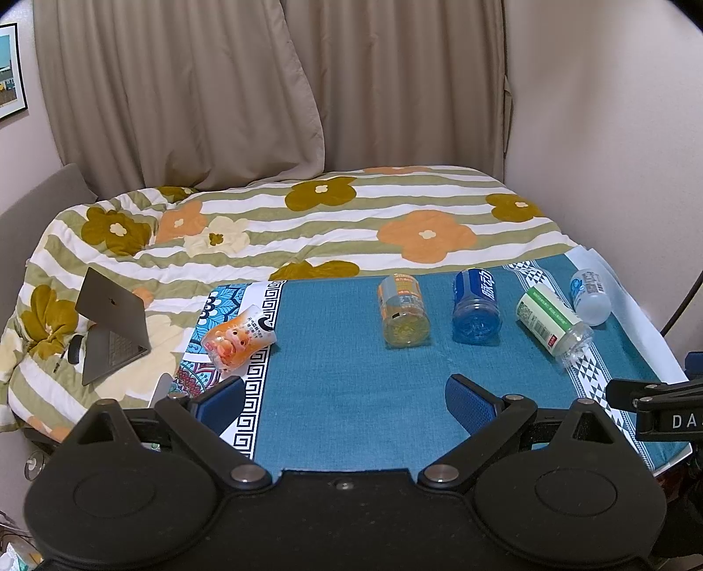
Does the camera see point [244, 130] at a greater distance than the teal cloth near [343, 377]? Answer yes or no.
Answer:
yes
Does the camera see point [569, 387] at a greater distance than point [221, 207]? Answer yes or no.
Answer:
no
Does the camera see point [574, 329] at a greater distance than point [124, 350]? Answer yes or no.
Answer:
no
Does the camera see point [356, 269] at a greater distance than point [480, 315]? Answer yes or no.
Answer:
yes
